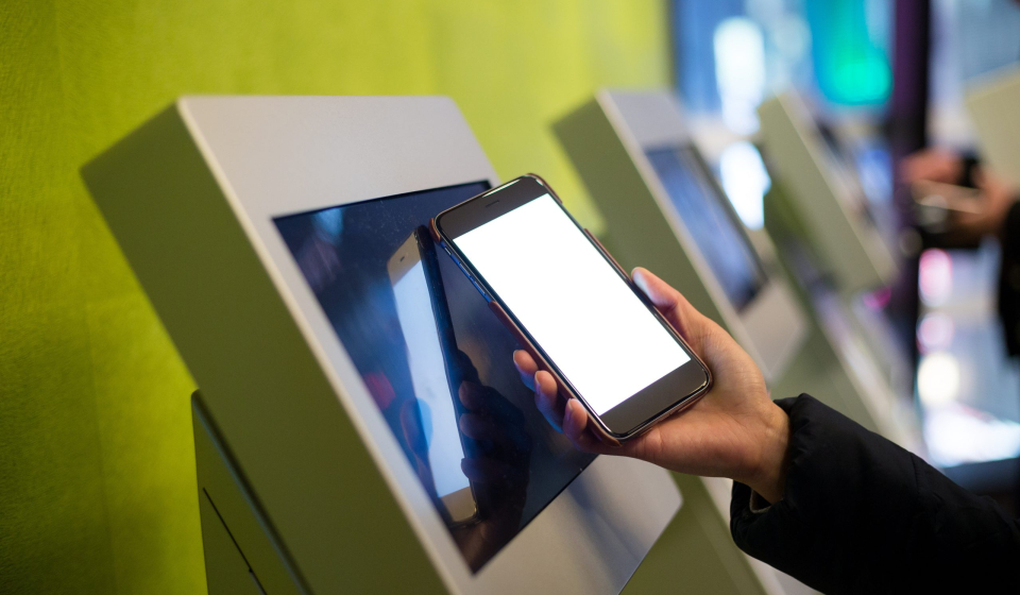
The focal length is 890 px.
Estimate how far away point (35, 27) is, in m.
0.523
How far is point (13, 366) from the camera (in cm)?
51.2
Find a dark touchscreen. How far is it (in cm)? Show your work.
Location: (434, 363)
Endpoints: (347, 204), (523, 526)
Size in the image = sqrt((523 - 347)^2 + (526 - 204)^2) = 367 px
Physical size ≈ 19.0 cm
Depth = focal length * physical size / size in the image = 890 * 19.0 / 367 = 46.1 cm
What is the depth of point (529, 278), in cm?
51.5
